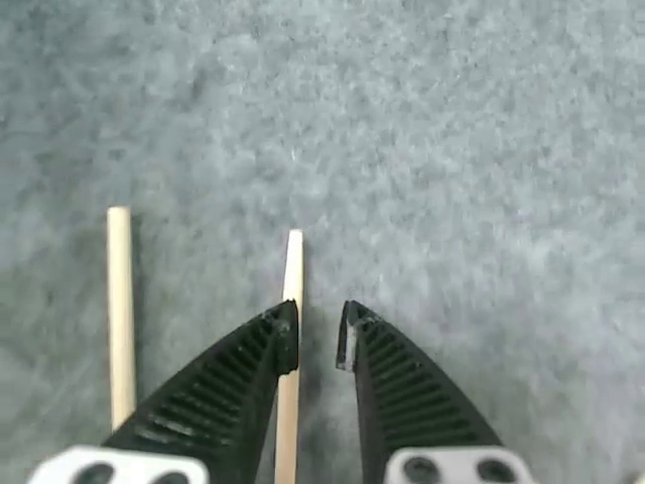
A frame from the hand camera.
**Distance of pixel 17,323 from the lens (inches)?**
Somewhere near 4.7 inches.

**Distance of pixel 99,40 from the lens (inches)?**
Somewhere near 5.1 inches.

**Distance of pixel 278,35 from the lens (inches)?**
Somewhere near 5.4 inches.

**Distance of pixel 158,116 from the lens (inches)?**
Somewhere near 5.1 inches.

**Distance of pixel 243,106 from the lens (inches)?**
Somewhere near 5.2 inches.

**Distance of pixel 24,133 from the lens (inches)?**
Somewhere near 4.9 inches.

